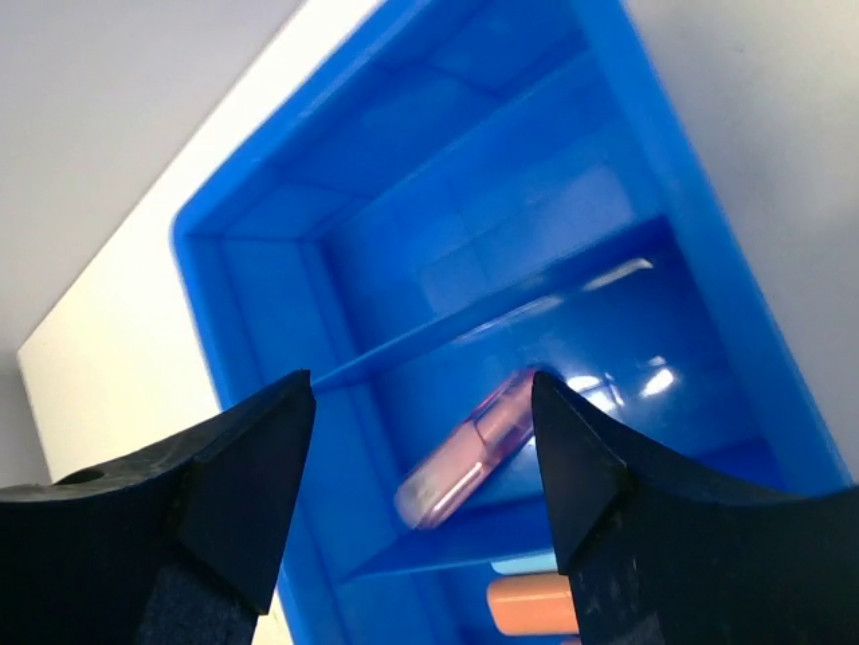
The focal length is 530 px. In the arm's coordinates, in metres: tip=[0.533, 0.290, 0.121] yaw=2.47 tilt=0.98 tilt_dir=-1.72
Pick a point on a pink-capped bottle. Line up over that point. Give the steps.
Pink-capped bottle: at (499, 426)
Spot straight below the gripper: (554, 354)
Offset right in the image: about -0.017 m
Offset up in the image: about -0.030 m
Image right, in the arm's axes = (cos(yaw), sin(yaw)) = (cos(2.47), sin(2.47)) = (-0.783, 0.622)
Image up, in the arm's axes = (-sin(yaw), cos(yaw)) = (-0.622, -0.783)
Move = offset right * image right + offset up * image up = -0.017 * (-0.783, 0.622) + (-0.030) * (-0.622, -0.783) = (0.032, 0.013) m
Target = tip + move = (0.533, 0.290) + (0.032, 0.013) = (0.565, 0.303) m
Distance to move = sqrt(0.032^2 + 0.013^2) = 0.035 m
Already lined up (within 0.02 m)? 0.035 >= 0.02, so no
